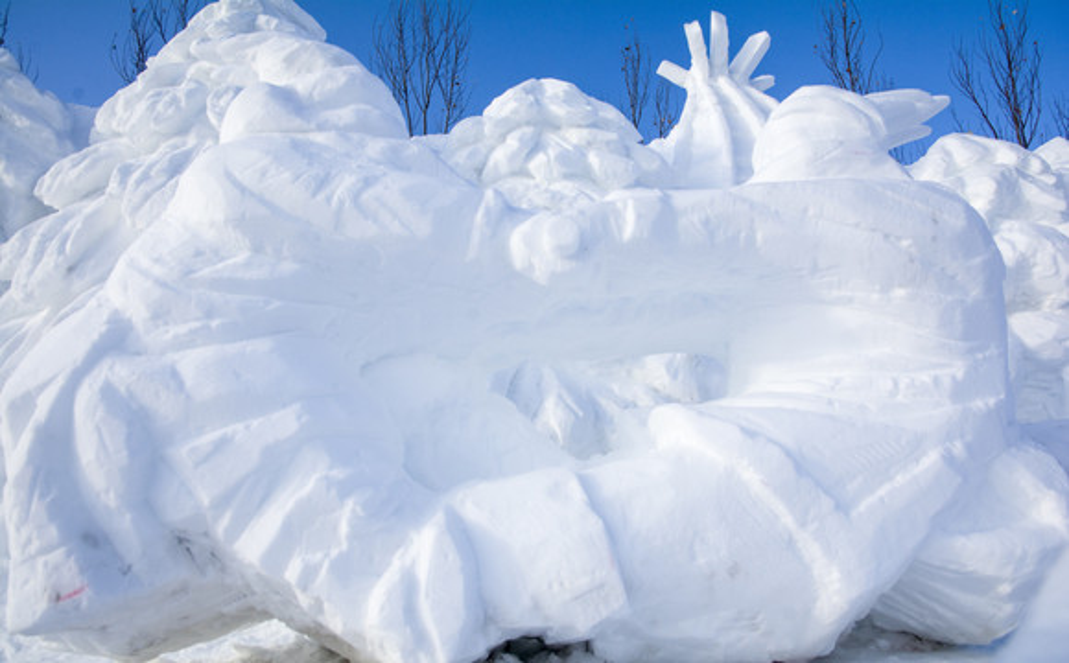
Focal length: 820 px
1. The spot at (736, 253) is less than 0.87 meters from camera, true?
no
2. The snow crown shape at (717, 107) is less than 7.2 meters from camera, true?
yes
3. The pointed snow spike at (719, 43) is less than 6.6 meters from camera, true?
yes
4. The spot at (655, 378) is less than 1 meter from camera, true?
no
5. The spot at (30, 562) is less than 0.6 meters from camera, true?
no
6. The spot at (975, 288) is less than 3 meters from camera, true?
yes
